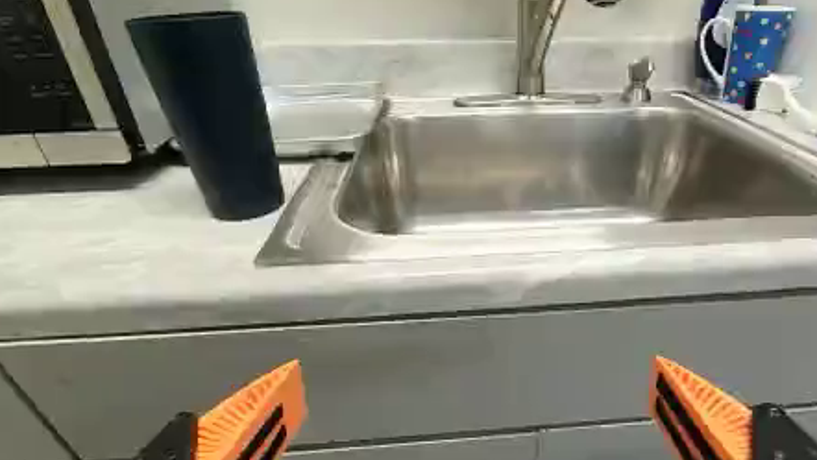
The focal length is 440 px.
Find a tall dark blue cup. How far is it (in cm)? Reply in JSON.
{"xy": [215, 117], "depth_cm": 36.6}
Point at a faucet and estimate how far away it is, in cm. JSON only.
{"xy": [542, 17], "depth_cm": 65.3}
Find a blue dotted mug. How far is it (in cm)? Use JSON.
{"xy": [756, 43], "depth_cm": 69.0}
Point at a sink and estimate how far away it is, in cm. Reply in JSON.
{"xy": [585, 176], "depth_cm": 78.4}
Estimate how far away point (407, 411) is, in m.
0.407
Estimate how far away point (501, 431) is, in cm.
43.4
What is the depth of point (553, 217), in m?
0.799
